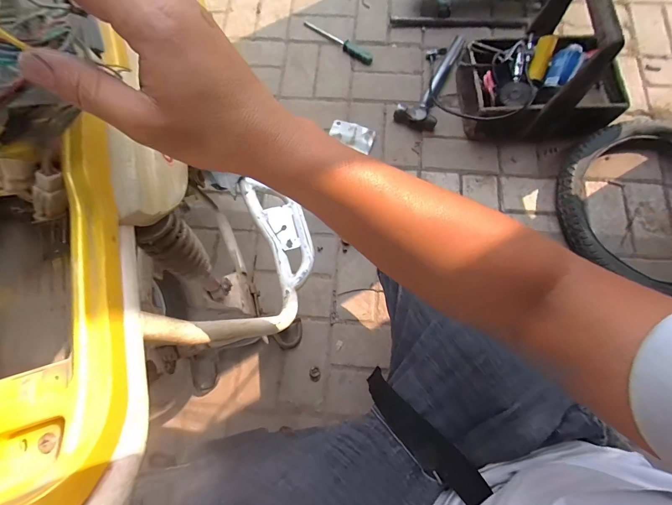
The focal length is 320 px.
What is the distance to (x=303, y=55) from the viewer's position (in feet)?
3.001

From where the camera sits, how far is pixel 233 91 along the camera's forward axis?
0.550 ft

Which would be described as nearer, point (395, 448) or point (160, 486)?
point (395, 448)

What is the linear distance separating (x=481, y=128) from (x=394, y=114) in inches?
8.63

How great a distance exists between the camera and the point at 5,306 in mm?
247

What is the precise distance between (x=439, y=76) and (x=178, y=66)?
87.0 centimetres

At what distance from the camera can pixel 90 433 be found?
168 millimetres

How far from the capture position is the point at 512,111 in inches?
28.67

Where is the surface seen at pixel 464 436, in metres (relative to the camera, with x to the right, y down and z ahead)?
(0.142, 0.202, 0.357)

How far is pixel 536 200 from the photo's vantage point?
2.601 feet

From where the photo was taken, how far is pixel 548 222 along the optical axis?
0.777 meters

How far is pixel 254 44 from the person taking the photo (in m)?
0.919

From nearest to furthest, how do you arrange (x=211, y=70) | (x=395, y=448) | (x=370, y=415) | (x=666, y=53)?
(x=211, y=70) < (x=395, y=448) < (x=370, y=415) < (x=666, y=53)

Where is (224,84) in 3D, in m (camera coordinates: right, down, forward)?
(-0.056, -0.085, 0.164)

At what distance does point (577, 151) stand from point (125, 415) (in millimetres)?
957

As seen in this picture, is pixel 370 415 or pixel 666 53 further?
pixel 666 53

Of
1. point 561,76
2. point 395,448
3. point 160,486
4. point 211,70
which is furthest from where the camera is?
point 561,76

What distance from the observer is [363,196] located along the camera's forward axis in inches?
7.97

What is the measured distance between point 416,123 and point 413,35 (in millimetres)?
290

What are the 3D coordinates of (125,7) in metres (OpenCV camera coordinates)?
(-0.092, -0.107, 0.142)

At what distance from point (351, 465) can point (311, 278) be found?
426 millimetres

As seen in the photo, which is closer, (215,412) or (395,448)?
(395,448)

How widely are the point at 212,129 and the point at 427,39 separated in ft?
3.185
